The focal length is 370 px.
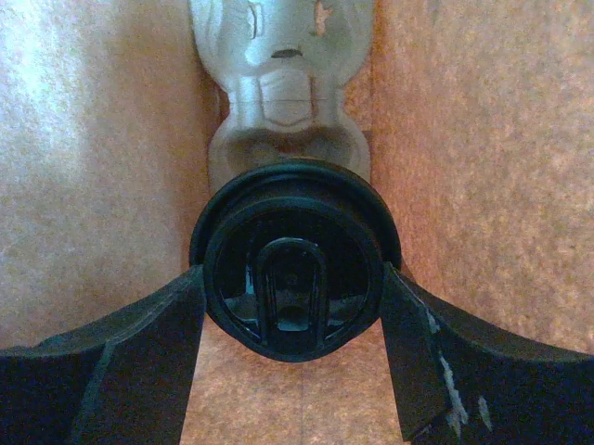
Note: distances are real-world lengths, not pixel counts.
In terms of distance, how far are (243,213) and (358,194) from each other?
0.148 ft

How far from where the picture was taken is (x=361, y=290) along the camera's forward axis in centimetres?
14.2

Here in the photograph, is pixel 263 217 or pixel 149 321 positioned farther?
pixel 263 217

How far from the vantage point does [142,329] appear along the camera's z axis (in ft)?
0.272

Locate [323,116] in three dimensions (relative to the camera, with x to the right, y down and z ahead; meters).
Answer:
(0.017, -0.073, 0.242)

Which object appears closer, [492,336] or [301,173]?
[492,336]

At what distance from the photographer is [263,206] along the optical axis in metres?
0.133

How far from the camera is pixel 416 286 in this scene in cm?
12.4

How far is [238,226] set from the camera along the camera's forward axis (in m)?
0.135

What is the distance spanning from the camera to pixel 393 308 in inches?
4.91

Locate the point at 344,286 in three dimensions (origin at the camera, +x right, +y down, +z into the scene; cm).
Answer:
(1.9, 2.3, 14.3)

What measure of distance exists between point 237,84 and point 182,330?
0.590 ft

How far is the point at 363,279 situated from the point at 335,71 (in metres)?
0.151

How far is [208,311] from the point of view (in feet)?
0.481

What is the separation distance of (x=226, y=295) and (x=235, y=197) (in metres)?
0.039

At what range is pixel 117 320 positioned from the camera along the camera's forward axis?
8.8 centimetres

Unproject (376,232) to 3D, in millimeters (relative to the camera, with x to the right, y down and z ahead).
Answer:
(31, 2, 145)

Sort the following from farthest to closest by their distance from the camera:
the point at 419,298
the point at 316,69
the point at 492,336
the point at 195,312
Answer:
1. the point at 316,69
2. the point at 195,312
3. the point at 419,298
4. the point at 492,336

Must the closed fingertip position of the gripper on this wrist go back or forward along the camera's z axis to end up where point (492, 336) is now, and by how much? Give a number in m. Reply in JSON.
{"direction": "back", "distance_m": 0.074}

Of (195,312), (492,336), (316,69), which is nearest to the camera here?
(492,336)

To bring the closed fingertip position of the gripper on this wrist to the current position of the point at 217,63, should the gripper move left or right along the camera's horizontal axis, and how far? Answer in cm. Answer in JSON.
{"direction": "left", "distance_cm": 5.1}

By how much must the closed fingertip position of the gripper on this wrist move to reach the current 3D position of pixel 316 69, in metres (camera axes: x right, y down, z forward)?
(0.013, -0.120, 0.084)

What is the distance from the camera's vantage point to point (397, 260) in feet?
0.483

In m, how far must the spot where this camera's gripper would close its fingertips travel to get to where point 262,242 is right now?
0.020

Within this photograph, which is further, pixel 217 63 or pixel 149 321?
pixel 217 63

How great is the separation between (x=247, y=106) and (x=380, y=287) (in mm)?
160
